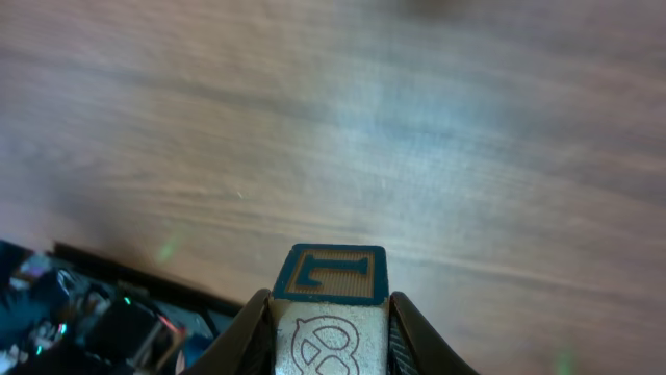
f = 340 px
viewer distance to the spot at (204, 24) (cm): 16.6
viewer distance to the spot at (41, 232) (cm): 46.8
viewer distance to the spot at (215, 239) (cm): 31.6
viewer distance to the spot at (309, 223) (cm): 25.1
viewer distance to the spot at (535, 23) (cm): 12.3
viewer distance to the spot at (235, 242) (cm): 30.7
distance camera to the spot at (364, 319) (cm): 8.5
